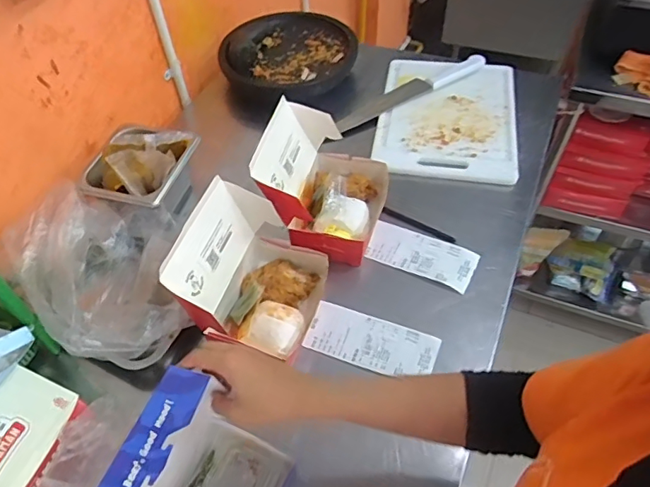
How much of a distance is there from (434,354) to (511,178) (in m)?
0.362

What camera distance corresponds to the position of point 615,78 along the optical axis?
1094 millimetres

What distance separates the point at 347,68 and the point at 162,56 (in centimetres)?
38.7

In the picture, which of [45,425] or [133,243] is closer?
[45,425]

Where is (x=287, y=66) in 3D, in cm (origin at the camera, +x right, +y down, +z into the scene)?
(-8.2, -38.0, 108.4)

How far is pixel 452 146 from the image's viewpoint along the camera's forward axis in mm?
935

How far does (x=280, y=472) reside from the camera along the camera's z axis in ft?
1.847

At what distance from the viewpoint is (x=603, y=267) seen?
157.2 centimetres

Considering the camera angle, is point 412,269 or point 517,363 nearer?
point 412,269

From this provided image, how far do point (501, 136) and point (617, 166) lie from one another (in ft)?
1.479

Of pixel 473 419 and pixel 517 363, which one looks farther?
pixel 517 363

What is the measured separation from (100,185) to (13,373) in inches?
12.88

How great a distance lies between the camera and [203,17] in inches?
45.62

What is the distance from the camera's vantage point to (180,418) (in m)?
0.461

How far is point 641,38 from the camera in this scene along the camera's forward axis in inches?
41.82

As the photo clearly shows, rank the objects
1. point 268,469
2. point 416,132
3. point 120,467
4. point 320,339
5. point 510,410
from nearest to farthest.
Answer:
point 120,467
point 510,410
point 268,469
point 320,339
point 416,132

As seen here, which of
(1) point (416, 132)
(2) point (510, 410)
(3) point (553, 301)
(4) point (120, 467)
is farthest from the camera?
(3) point (553, 301)

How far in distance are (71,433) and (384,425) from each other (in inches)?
14.02

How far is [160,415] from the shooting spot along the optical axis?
0.467m

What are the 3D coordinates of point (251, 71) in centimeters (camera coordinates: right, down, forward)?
(-16.0, -37.0, 107.9)

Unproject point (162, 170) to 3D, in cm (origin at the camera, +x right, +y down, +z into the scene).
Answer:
(-25.4, -11.4, 77.0)

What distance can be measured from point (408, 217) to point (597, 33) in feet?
1.935

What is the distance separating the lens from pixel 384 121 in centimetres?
98.6
